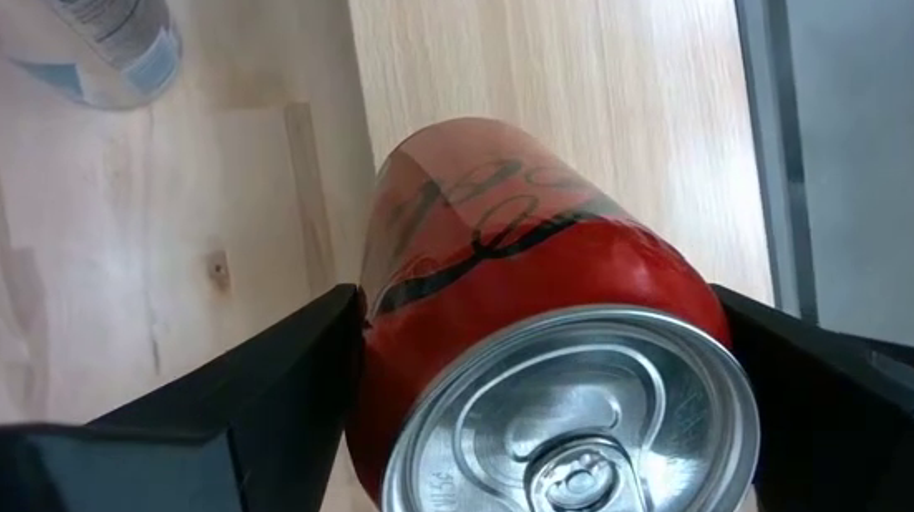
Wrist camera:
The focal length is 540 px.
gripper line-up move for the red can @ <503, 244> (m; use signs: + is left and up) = +0.009, +0.024
